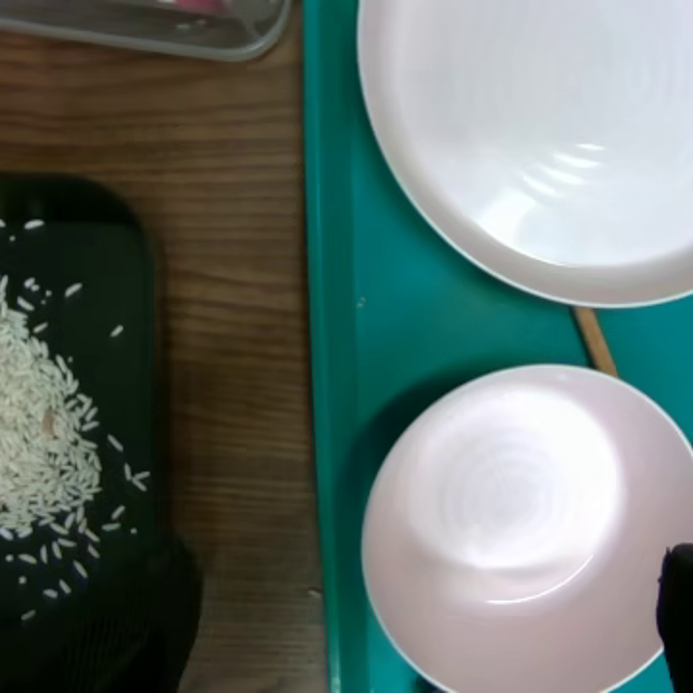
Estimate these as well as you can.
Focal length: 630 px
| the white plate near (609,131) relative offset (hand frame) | right by 6.9 cm, up by 4.1 cm and forward by 18.5 cm |
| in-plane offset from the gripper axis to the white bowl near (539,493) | right by 4.1 cm and down by 8.4 cm |
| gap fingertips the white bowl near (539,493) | 15.2 cm |
